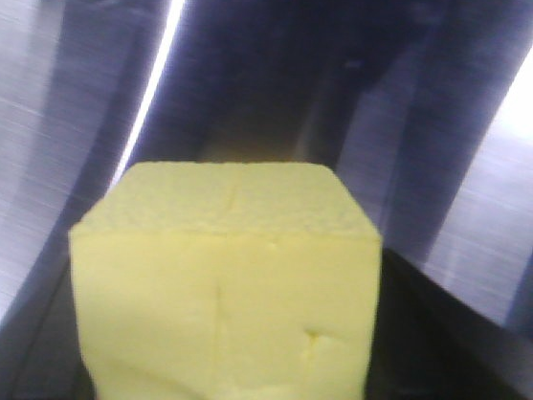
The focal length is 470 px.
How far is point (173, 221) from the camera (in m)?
0.08
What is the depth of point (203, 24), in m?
0.15
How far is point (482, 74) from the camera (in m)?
0.16
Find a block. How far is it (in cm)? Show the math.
Location: (227, 276)
Opposite edges: (71, 280), (380, 280)
Size in the image = 380 - 71 = 309 px
Real size ≈ 4.9 cm
Depth = focal length × real size / size in the image = 470 × 4.9 / 309 = 7.5 cm
